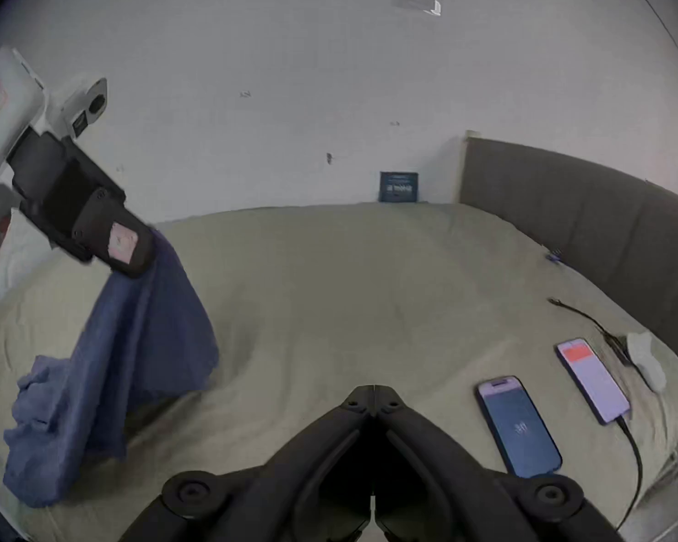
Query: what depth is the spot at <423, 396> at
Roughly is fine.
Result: about 11 inches
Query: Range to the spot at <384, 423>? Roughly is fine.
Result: about 3 inches
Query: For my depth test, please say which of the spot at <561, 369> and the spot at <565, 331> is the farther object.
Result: the spot at <565, 331>
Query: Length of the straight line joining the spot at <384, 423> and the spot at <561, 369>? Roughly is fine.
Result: about 15 inches
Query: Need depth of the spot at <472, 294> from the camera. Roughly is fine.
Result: about 18 inches
